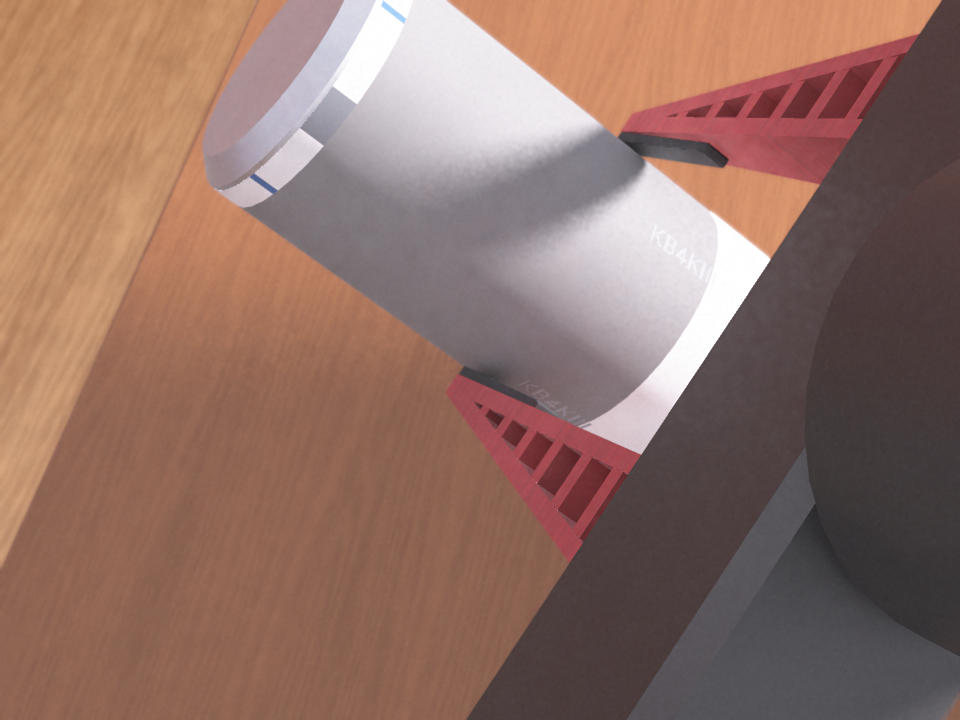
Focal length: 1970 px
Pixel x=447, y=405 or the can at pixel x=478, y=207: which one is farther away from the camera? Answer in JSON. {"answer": "pixel x=447, y=405"}
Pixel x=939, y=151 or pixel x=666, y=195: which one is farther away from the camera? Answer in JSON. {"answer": "pixel x=666, y=195"}
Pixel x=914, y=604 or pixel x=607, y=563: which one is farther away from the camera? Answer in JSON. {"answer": "pixel x=607, y=563"}
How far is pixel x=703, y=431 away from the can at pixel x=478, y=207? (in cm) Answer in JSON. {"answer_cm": 10.1}
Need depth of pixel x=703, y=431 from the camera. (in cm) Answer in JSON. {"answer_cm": 26.0}
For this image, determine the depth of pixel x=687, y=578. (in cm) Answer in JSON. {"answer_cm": 24.3}
